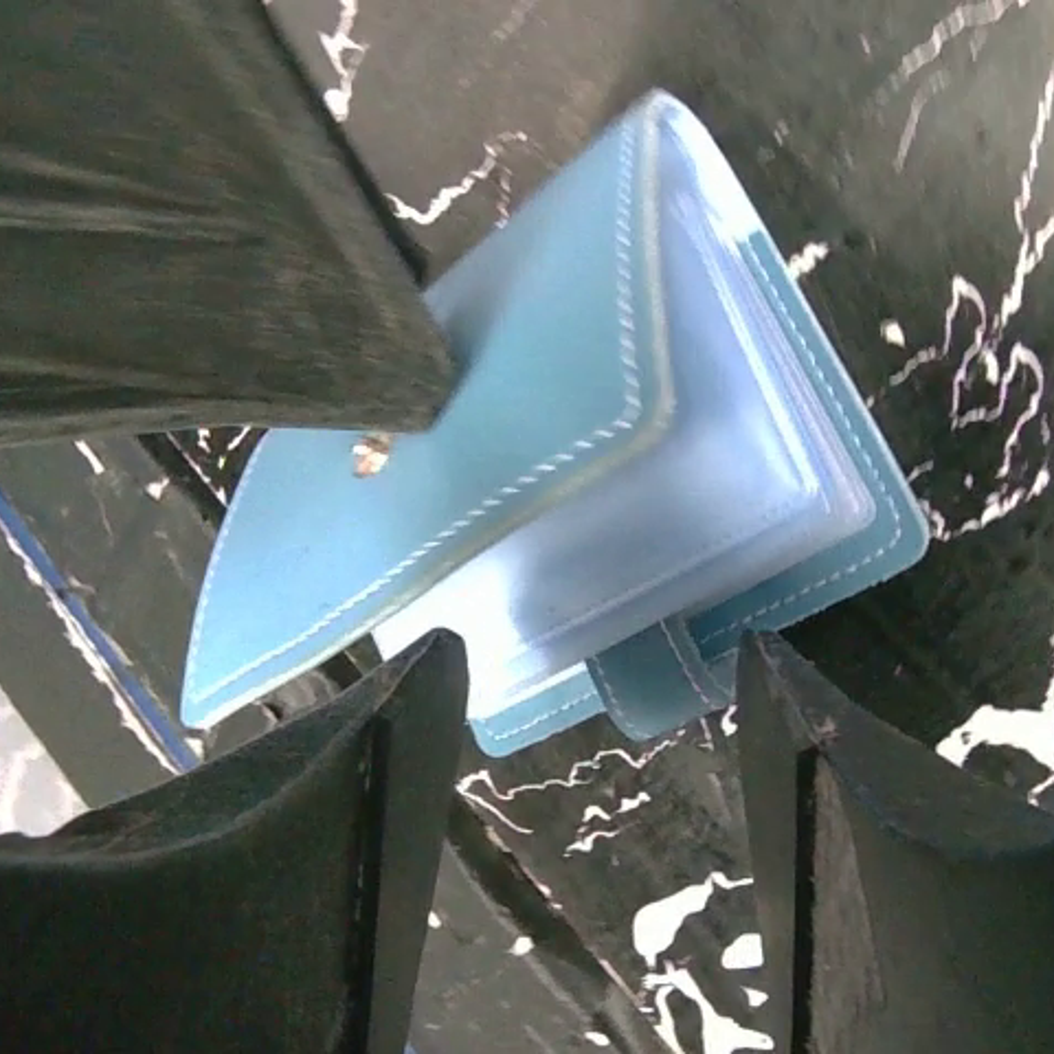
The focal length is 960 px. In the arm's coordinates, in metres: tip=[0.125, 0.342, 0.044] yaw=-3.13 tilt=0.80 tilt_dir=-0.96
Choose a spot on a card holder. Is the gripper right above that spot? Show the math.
Card holder: pixel (620, 591)
Spot straight below the gripper: (598, 647)
Offset right in the image ≈ 0.004 m
Offset up in the image ≈ 0.010 m
Image right, in the arm's axes = (cos(yaw), sin(yaw)) = (cos(-3.13), sin(-3.13)) = (-1.000, -0.012)
Image up, in the arm's axes = (-sin(yaw), cos(yaw)) = (0.012, -1.000)
Move = offset right * image right + offset up * image up = 0.004 * (-1.000, -0.012) + 0.010 * (0.012, -1.000) = (-0.004, -0.010) m
Target = tip + move = (0.125, 0.342) + (-0.004, -0.010) = (0.121, 0.332) m
Distance to move = sqrt((-0.004)^2 + (-0.010)^2) = 0.011 m
Lined up (within 0.02 m)? 0.011 < 0.02, so yes
